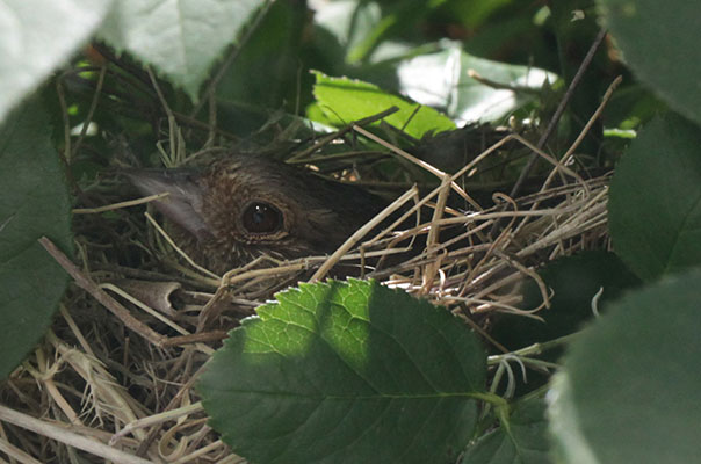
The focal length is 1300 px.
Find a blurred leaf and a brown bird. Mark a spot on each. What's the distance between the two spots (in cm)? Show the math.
Blurred leaf: at (465, 89), depth ~ 27.1 cm
Brown bird: at (257, 209), depth ~ 24.2 cm
Gap in the image plane ~ 4.9 cm
Depth gap = 27.1 - 24.2 = 2.9 cm
Distance = sqrt(gap in the image plane**2 + depth gap**2) = sqrt(4.9**2 + 2.9**2) = 5.7 cm
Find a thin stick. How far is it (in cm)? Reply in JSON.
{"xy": [558, 111], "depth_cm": 21.1}
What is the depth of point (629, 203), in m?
0.18
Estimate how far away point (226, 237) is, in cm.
24.1
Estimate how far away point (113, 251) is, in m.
0.23
